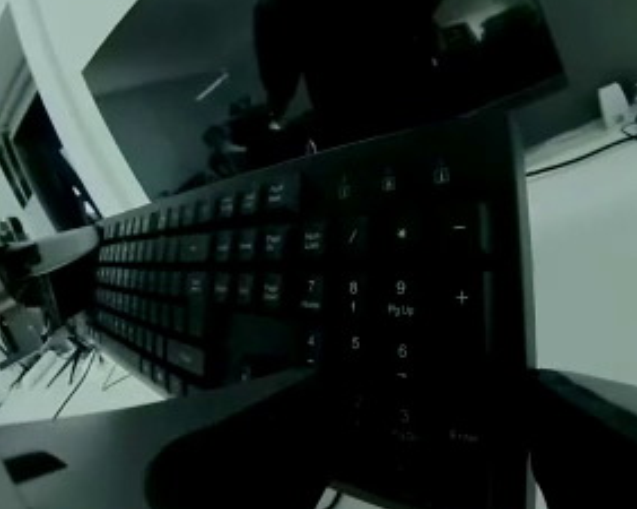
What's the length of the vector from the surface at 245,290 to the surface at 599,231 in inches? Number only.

10.6

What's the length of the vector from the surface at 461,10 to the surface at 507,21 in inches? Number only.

1.9

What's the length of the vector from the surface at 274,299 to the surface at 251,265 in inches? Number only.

0.6

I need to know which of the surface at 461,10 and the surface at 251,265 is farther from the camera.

surface at 461,10

